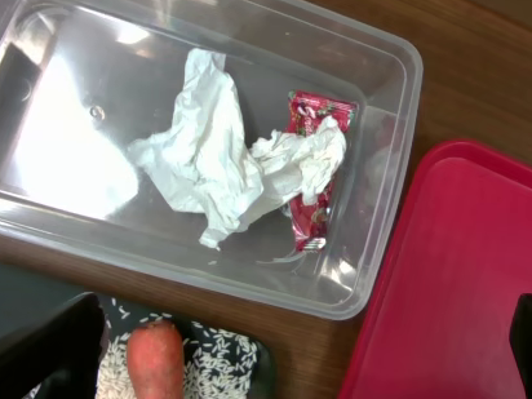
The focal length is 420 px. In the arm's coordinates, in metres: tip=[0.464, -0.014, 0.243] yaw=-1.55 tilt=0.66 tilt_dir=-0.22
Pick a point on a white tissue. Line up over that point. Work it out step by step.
White tissue: at (224, 181)
Where the gripper would land: (251, 263)
Error right in the image ≈ -0.024 m
Error up in the image ≈ 0.061 m
Image right, in the arm's axes = (cos(yaw), sin(yaw)) = (cos(-1.55), sin(-1.55)) = (0.021, -1.000)
Image up, in the arm's axes = (-sin(yaw), cos(yaw)) = (1.000, 0.021)
Move = error right × image right + error up × image up = -0.024 × (0.021, -1.000) + 0.061 × (1.000, 0.021) = (0.060, 0.025) m
Target = tip + move = (0.464, -0.014) + (0.060, 0.025) = (0.524, 0.011) m
Length of the move = √(0.060² + 0.025²) = 0.065 m
Lined up before the move (within 0.02 m)? 0.065 ≥ 0.02, so no
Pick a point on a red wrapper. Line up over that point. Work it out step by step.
Red wrapper: at (313, 107)
Where the gripper would land: (251, 263)
Error right in the image ≈ 0.045 m
Error up in the image ≈ 0.127 m
Image right, in the arm's axes = (cos(yaw), sin(yaw)) = (cos(-1.55), sin(-1.55)) = (0.021, -1.000)
Image up, in the arm's axes = (-sin(yaw), cos(yaw)) = (1.000, 0.021)
Move = error right × image right + error up × image up = 0.045 × (0.021, -1.000) + 0.127 × (1.000, 0.021) = (0.128, -0.042) m
Target = tip + move = (0.464, -0.014) + (0.128, -0.042) = (0.592, -0.056) m
Length of the move = √(0.128² + (-0.042)²) = 0.135 m
Lined up before the move (within 0.02 m)? 0.135 ≥ 0.02, so no
